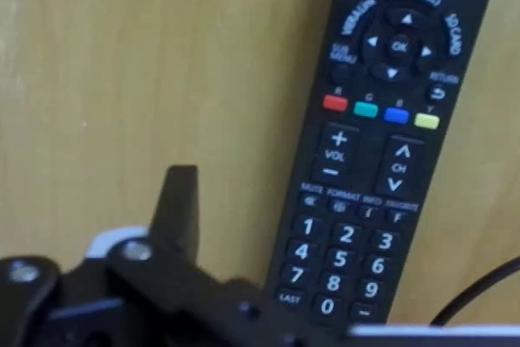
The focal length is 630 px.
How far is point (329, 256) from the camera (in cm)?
23.3
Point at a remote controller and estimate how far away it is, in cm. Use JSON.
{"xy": [380, 102], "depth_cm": 21.4}
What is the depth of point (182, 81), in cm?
23.8
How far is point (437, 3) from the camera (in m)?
0.201
